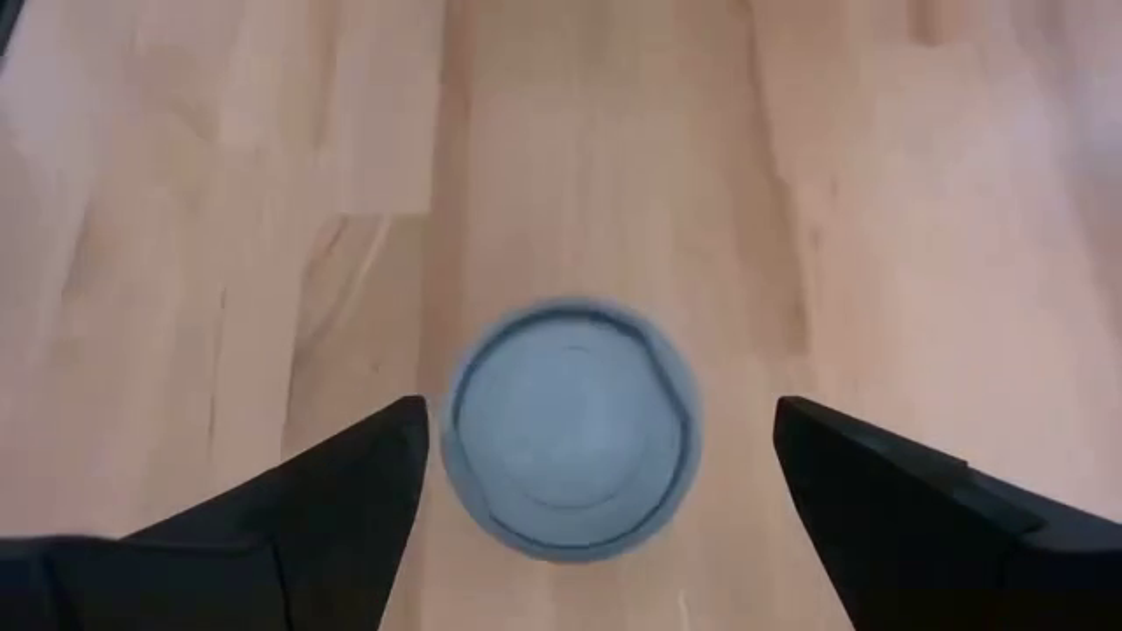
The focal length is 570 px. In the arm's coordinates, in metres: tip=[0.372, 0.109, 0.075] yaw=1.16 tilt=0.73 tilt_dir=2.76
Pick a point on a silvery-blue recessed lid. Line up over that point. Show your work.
Silvery-blue recessed lid: at (570, 440)
Going straight down, the gripper lands at: (603, 442)
Gap right in the image ~ -0.008 m
Gap up in the image ~ 0.001 m
Image right, in the arm's axes = (cos(yaw), sin(yaw)) = (cos(1.16), sin(1.16)) = (0.399, 0.917)
Image up, in the arm's axes = (-sin(yaw), cos(yaw)) = (-0.917, 0.399)
Move = gap right * image right + gap up * image up = -0.008 * (0.399, 0.917) + 0.001 * (-0.917, 0.399) = (-0.004, -0.007) m
Goal = tip + move = (0.372, 0.109) + (-0.004, -0.007) = (0.368, 0.102) m
Distance to move = sqrt((-0.004)**2 + (-0.007)**2) = 0.008 m
Lined up already (within 0.02 m)? 0.008 < 0.02, so yes
